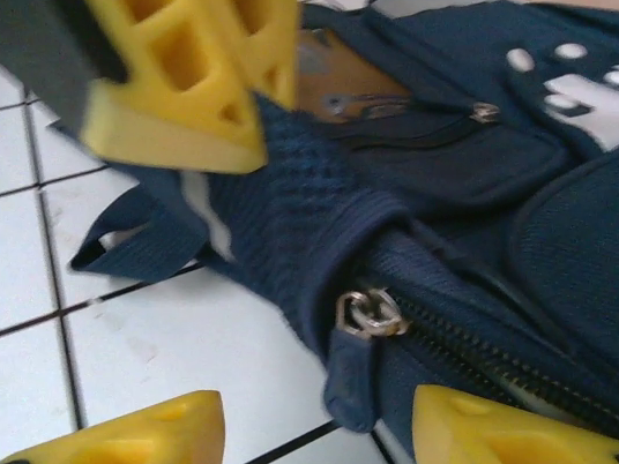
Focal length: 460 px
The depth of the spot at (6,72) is 9 cm.
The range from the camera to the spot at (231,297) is 22 cm.
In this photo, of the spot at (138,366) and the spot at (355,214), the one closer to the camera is the spot at (355,214).
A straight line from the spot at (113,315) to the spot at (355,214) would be 16 cm long.
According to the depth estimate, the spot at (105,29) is 7 cm from the camera.
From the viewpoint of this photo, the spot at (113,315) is 21 cm away.
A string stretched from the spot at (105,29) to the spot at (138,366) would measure 15 cm.
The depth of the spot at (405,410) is 10 cm.
